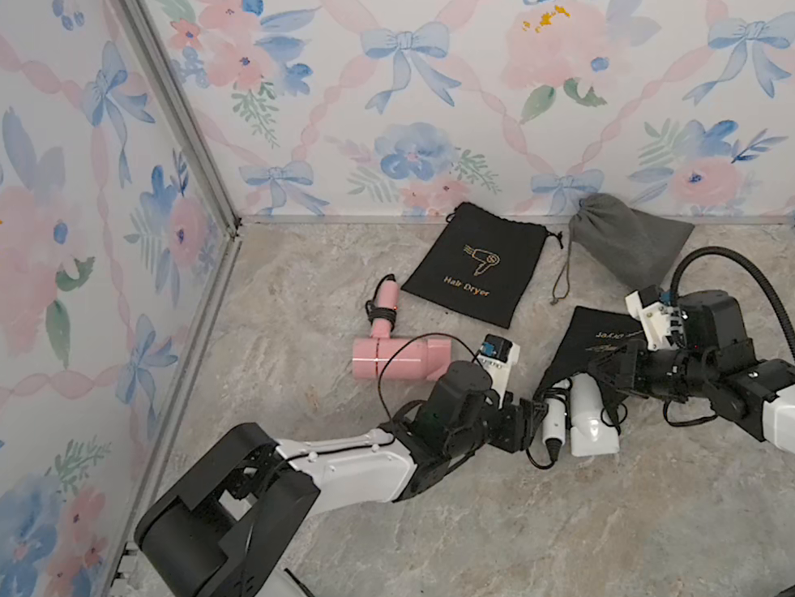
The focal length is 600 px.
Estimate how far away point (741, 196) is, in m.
1.228
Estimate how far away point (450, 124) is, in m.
1.096
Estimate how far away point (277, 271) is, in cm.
114.7
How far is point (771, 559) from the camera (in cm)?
83.1
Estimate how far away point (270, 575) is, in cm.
48.4
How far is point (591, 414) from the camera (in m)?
0.885
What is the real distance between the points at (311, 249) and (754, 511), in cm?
88.1
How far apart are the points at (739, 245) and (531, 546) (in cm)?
71.5
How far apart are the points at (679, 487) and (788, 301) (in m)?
0.436
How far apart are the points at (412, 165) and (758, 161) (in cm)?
66.0
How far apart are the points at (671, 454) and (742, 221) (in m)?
0.562
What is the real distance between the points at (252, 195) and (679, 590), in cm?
102.4
